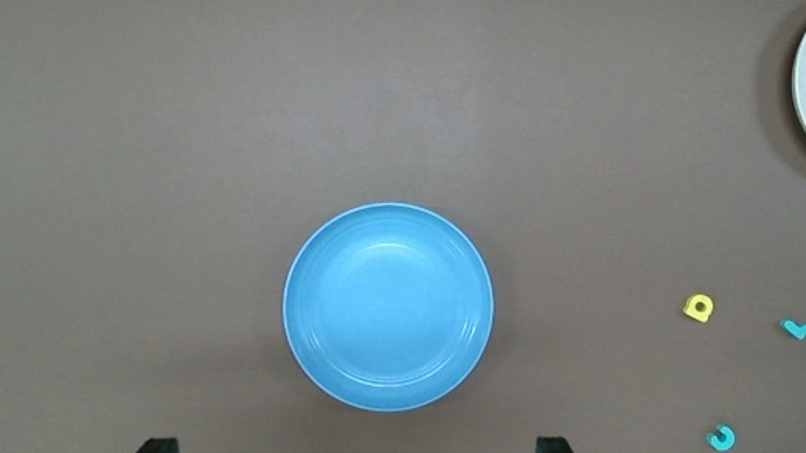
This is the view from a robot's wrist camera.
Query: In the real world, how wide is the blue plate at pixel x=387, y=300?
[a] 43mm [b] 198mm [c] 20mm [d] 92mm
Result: [b]
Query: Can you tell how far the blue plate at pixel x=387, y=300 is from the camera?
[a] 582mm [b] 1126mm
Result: [a]
